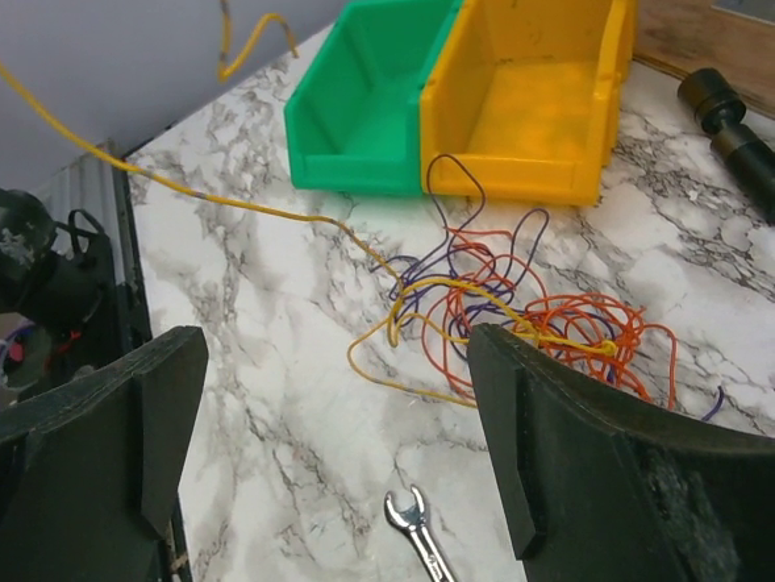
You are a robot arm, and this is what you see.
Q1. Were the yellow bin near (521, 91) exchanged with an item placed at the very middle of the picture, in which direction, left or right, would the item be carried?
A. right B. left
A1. A

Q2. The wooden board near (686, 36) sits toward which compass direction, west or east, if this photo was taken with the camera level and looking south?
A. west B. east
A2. A

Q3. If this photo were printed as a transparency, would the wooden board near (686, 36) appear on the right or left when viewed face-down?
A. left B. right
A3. A

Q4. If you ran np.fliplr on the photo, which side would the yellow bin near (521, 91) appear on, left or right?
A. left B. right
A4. A

